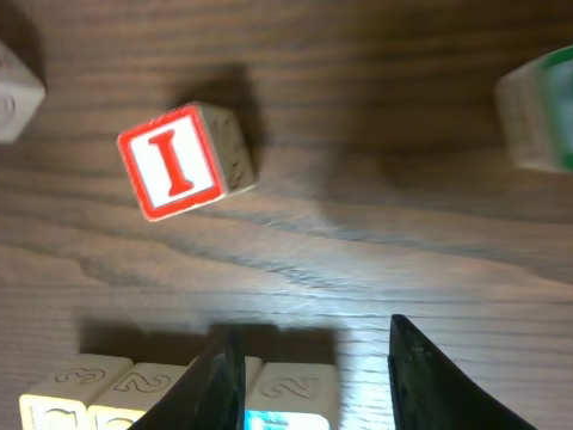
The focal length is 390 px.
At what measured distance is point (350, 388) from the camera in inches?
6.01

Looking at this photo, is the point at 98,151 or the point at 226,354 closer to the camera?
the point at 226,354

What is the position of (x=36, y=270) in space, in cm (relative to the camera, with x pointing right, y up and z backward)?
(-11.3, -2.5, -18.0)

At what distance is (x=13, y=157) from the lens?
0.566 ft

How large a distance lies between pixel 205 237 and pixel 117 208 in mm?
41

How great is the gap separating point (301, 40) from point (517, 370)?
0.142 m

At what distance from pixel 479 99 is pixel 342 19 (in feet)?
0.175

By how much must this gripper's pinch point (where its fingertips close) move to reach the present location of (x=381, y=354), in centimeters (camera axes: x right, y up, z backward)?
(3.2, -1.9, -5.2)

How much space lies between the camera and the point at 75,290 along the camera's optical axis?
0.177 m

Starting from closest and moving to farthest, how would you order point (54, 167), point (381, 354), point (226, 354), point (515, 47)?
point (226, 354), point (515, 47), point (381, 354), point (54, 167)

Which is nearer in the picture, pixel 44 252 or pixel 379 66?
pixel 379 66

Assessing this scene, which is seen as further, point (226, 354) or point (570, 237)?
point (570, 237)

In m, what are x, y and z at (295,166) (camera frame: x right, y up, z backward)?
(0.004, 0.018, -0.143)

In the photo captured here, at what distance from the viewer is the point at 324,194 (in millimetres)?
142

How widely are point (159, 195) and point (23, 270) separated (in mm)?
103

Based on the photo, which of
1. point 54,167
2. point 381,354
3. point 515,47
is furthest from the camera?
point 54,167

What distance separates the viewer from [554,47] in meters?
0.117

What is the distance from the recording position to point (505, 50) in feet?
0.394

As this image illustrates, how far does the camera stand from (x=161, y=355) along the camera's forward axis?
0.562 ft

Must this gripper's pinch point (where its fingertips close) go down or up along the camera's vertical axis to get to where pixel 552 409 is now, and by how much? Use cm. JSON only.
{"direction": "down", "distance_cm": 3.6}

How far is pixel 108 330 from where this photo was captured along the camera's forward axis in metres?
0.176

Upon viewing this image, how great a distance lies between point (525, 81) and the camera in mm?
100

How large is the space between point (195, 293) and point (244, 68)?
9.1cm

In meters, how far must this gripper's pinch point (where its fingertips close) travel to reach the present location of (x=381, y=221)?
0.062

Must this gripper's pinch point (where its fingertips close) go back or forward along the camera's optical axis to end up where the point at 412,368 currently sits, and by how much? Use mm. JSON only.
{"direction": "back", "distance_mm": 20}

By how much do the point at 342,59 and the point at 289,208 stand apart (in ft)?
0.184

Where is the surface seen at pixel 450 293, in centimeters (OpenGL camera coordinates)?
(5.9, -2.8, -13.7)
